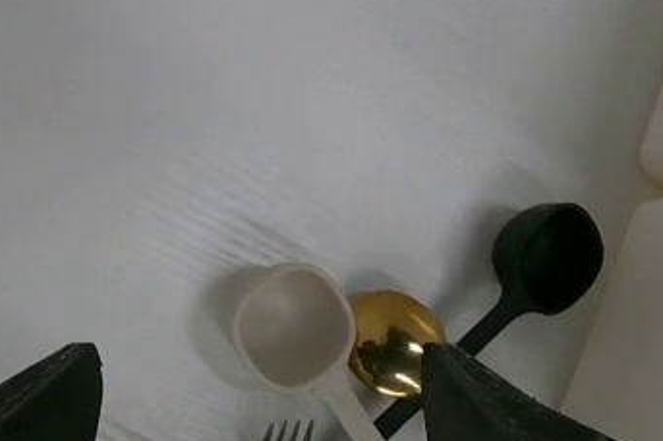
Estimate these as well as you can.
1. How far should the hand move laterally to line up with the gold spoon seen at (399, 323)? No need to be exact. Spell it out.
five centimetres to the right
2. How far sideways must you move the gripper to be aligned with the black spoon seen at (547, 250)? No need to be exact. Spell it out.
twelve centimetres to the right
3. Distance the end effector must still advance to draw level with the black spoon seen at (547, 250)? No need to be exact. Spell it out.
thirteen centimetres
